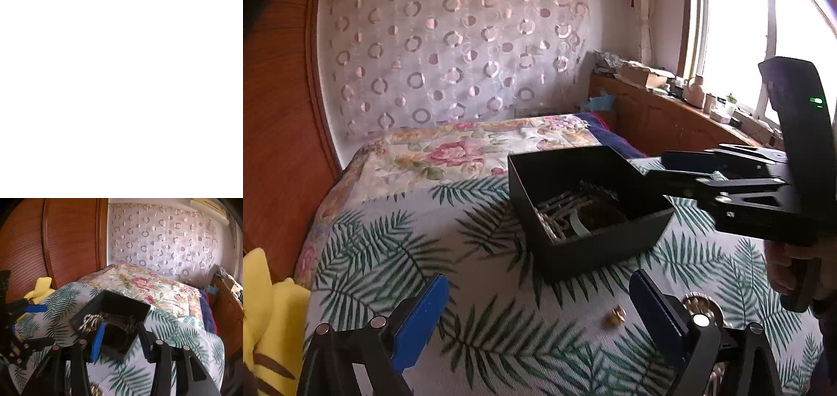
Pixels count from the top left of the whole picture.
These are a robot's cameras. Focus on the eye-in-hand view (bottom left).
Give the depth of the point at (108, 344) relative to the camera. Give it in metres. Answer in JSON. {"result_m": 0.174}
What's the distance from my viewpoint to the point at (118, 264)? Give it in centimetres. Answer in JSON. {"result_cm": 132.2}
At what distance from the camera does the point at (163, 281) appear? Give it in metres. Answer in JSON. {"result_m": 1.078}
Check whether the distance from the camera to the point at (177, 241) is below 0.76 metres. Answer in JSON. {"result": false}
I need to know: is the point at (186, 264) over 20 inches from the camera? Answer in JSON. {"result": true}
